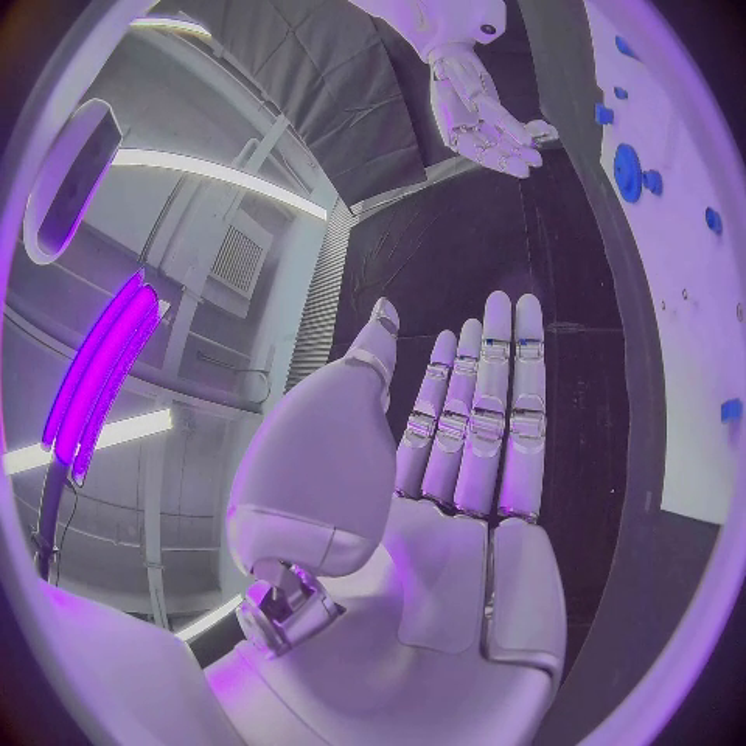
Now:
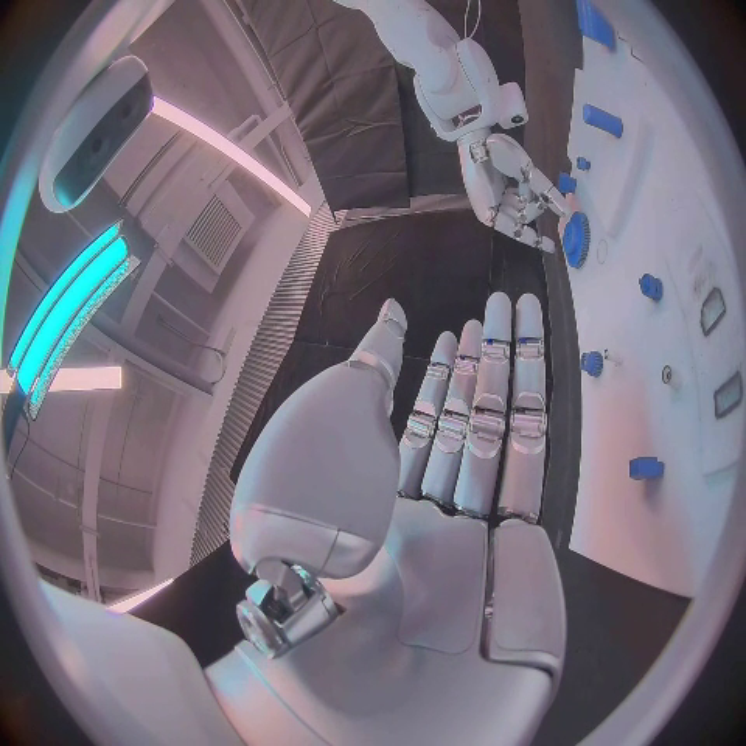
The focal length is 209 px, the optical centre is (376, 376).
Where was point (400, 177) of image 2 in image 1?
[411, 152]
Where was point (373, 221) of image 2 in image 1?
[392, 204]
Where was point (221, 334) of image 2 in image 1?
[261, 355]
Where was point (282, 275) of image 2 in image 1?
[310, 284]
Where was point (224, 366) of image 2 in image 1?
[269, 383]
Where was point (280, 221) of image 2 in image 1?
[299, 232]
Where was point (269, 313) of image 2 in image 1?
[304, 323]
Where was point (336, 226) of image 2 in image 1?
[355, 220]
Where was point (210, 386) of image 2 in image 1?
[258, 405]
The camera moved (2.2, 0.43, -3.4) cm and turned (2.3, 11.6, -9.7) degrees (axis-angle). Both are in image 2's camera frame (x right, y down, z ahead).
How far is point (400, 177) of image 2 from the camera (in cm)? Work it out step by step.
Same point in image 1: (411, 152)
Lens distortion: too large to triangulate
Depth ≈ 99.0 cm
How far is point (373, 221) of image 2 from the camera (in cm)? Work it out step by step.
Same point in image 1: (392, 204)
Lens distortion: too large to triangulate
Depth ≈ 119.7 cm
